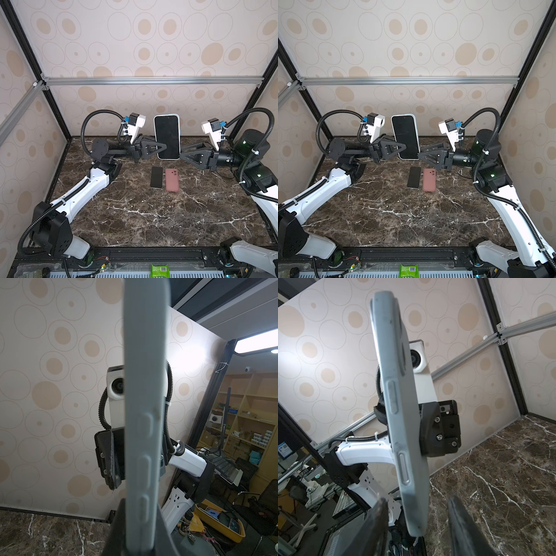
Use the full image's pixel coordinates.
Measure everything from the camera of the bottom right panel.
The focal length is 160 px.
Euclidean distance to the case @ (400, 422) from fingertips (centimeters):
4.9
